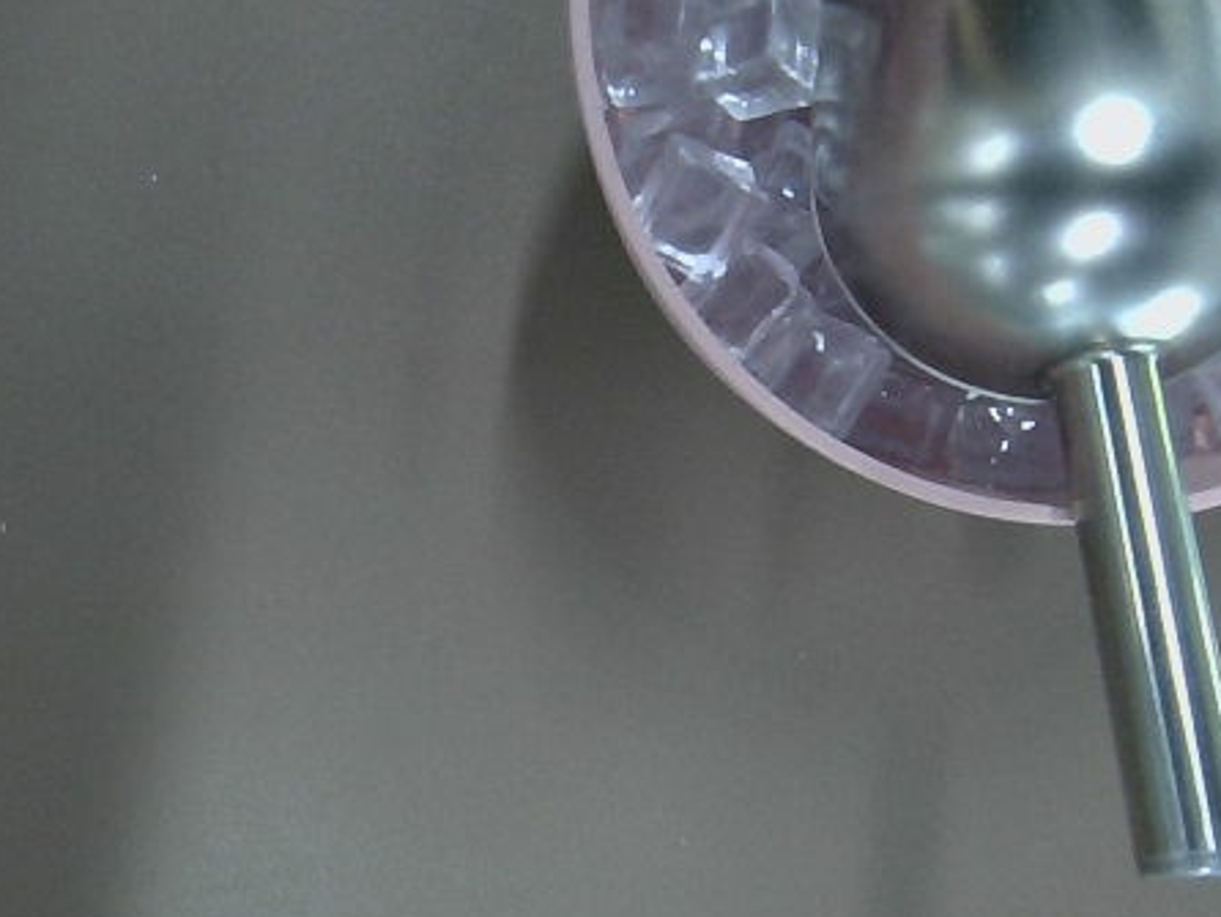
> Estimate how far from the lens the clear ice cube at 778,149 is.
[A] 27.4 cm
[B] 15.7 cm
A
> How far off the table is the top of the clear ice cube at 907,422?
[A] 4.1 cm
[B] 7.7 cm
B
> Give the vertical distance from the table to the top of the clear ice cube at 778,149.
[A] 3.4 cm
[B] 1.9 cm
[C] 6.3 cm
C
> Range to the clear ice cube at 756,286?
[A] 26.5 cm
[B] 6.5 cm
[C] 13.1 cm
A
